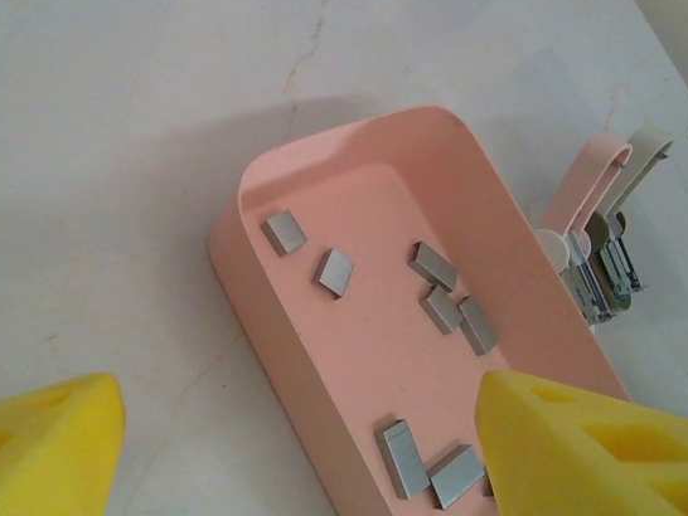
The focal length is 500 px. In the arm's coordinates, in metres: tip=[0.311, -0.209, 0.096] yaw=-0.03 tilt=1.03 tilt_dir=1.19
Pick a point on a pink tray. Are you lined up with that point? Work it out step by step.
Pink tray: at (357, 364)
Spot straight below the gripper: (169, 428)
Error right in the picture ≈ 0.073 m
Error up in the picture ≈ 0.026 m
Picture right, in the arm's axes = (cos(yaw), sin(yaw)) = (cos(-0.03), sin(-0.03)) = (1.000, -0.030)
Picture up, in the arm's axes = (-sin(yaw), cos(yaw)) = (0.030, 1.000)
Move = error right × picture right + error up × picture up = 0.073 × (1.000, -0.030) + 0.026 × (0.030, 1.000) = (0.074, 0.024) m
Goal = tip + move = (0.311, -0.209) + (0.074, 0.024) = (0.385, -0.185) m
Length of the move = √(0.074² + 0.024²) = 0.078 m
Lined up (within 0.02 m)? 0.078 ≥ 0.02, so no
